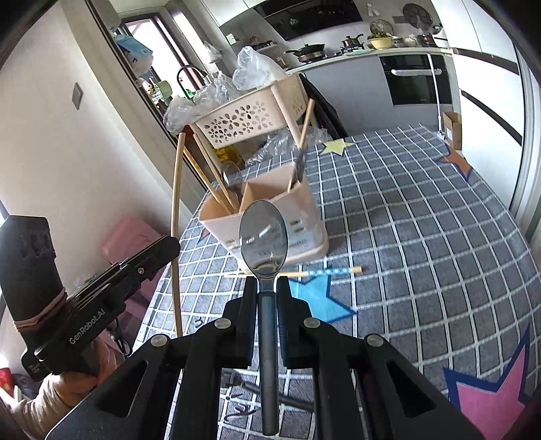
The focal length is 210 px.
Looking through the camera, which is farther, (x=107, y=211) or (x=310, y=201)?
(x=107, y=211)

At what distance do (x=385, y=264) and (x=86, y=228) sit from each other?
50.12 inches

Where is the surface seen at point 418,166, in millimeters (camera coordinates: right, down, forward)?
(323, -136, 333)

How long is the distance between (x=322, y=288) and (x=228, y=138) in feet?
2.00

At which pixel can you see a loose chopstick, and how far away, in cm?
(304, 272), 29.6 cm

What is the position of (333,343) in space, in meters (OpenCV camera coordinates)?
(0.025, 0.041, 0.065)

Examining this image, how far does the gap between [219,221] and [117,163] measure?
34.95 inches

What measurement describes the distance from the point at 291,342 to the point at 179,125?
720 millimetres

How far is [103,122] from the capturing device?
58.2 cm

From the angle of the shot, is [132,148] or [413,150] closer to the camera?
[413,150]

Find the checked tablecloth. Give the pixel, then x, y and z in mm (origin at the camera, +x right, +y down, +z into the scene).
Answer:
(423,220), at (247, -17, 255)

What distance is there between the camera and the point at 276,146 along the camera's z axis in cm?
62.8

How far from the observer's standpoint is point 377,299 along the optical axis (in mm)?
220

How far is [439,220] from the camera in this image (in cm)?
23.8

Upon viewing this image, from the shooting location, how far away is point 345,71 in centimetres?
121.3

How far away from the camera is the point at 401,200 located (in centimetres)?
30.2

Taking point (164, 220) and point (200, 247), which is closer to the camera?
point (200, 247)

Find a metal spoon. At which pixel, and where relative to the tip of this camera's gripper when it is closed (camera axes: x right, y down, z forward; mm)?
[263,237], offset (-2, -33, 5)

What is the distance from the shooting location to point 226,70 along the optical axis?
5.431ft

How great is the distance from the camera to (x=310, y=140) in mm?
595
